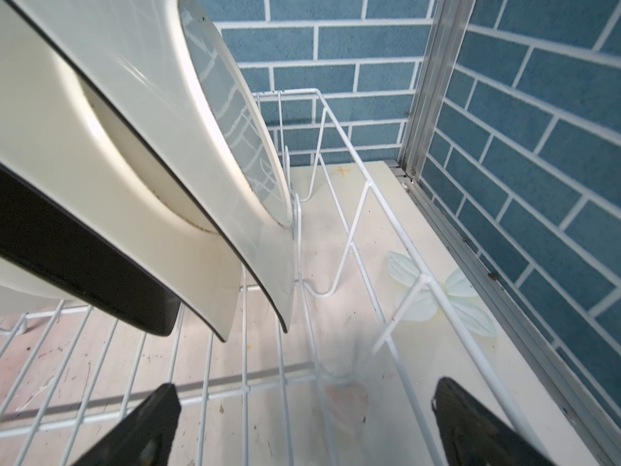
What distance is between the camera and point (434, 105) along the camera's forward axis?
1.405 ft

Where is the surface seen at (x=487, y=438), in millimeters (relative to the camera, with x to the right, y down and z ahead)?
(44, 48, 66)

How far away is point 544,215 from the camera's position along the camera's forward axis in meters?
0.28

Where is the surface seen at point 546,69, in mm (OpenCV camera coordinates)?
(229, -148, 269)

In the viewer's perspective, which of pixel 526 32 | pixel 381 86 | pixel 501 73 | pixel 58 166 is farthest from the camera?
pixel 381 86

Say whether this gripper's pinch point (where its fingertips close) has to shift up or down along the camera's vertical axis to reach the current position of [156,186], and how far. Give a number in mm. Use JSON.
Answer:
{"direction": "up", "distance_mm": 78}

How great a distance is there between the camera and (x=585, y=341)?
0.25 m

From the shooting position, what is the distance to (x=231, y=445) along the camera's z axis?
16.7 cm

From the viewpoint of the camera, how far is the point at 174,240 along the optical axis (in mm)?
151

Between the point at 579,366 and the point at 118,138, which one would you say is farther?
the point at 579,366

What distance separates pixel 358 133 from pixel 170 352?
0.41m

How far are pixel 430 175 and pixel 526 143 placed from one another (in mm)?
177

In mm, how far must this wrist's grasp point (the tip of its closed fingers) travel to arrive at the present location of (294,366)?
122

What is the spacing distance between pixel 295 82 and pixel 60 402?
423mm

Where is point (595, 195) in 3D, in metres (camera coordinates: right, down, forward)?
(0.243, -0.030, 0.235)

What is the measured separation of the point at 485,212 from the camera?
14.02 inches

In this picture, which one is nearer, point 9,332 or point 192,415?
point 192,415

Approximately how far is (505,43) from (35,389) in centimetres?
54.3

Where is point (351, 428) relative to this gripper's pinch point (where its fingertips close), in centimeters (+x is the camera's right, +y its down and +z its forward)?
(3.1, 7.2, 8.4)

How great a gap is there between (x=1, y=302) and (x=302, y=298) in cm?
22.8

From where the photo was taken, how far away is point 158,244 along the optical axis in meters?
0.14

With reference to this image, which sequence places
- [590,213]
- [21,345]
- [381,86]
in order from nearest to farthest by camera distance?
[21,345] → [590,213] → [381,86]

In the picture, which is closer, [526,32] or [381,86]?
[526,32]

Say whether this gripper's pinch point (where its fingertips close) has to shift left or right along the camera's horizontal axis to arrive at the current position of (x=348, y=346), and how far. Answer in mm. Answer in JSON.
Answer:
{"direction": "right", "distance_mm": 35}

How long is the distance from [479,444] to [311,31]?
42.7 centimetres

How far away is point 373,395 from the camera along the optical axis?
19.3 centimetres

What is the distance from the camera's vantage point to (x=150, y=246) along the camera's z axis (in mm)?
135
